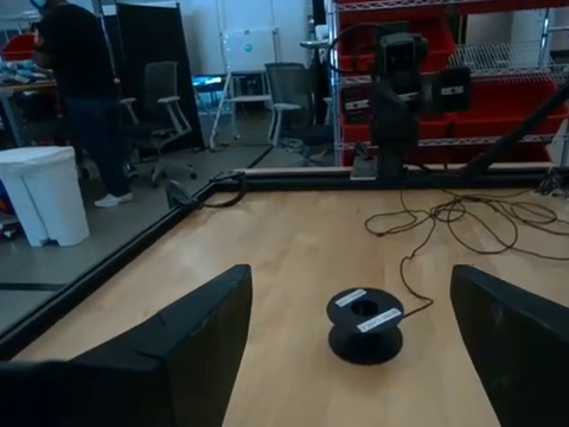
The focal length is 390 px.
What's the depth to the small round black spool?
a. 7.5 centimeters
b. 15.9 centimeters
c. 33.9 centimeters
c.
the small round black spool how wide
a. 10.4 centimeters
b. 39.1 centimeters
c. 5.4 centimeters
d. 20.2 centimeters
c.
